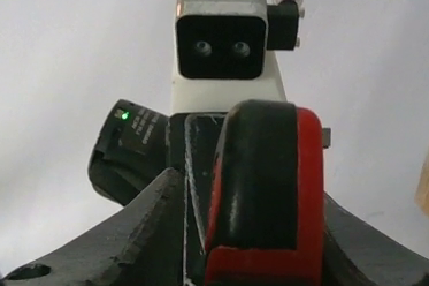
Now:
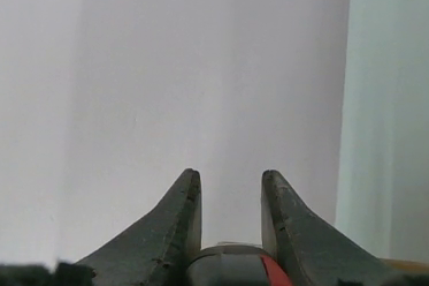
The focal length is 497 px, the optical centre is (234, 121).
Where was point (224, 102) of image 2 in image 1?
[405, 19]
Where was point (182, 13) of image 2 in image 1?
out of view
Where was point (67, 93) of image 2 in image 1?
out of view
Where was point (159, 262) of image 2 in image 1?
on the gripper
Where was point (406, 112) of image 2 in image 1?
out of view
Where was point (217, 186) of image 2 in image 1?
[375, 100]
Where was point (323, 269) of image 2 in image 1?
on the gripper
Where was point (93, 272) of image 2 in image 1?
on the gripper
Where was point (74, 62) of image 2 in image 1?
out of view
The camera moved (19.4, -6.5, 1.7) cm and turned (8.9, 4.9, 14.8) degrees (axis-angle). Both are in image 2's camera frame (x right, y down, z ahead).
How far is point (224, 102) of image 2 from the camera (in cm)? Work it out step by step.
Match in image 1: (405, 19)
Lens distortion: small
Without the rotation = (405, 19) rotated by (-8.9, -4.9, -14.8) degrees = (335, 65)
Disparity in x = 335 - 224 = 111 px
Pixels from centre = 335 - 234 = 101 px
Depth = (focal length × move right - pixels from centre × move ahead) / disparity = (497 × 19.4 - 101 × 1.7) / 111 = (9641.8 - 171.7) / 111 = 9470.1 / 111 = 85.3 cm
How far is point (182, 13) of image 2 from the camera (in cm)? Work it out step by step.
Match in image 1: out of view, so can't triangulate
Depth ≈ 85.6 cm
